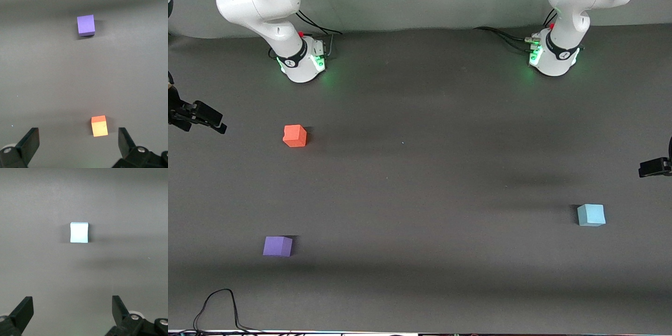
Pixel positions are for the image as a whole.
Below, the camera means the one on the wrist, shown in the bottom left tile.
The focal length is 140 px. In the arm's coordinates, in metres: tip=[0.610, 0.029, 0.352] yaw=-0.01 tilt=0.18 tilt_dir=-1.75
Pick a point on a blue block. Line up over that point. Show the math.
Blue block: pixel (79, 232)
Where the gripper would land: (81, 245)
Error right in the picture ~ -0.004 m
Error up in the picture ~ 0.054 m
Picture right, in the arm's axes = (cos(yaw), sin(yaw)) = (cos(-0.01), sin(-0.01)) = (1.000, -0.010)
Picture up, in the arm's axes = (-sin(yaw), cos(yaw)) = (0.010, 1.000)
Move = error right * picture right + error up * picture up = -0.004 * (1.000, -0.010) + 0.054 * (0.010, 1.000) = (-0.003, 0.054) m
Target = tip + move = (0.610, 0.029) + (-0.003, 0.054) = (0.607, 0.083) m
Distance to move = sqrt((-0.003)**2 + 0.054**2) = 0.054 m
Lined up before the move (within 0.02 m)? 0.054 >= 0.02, so no
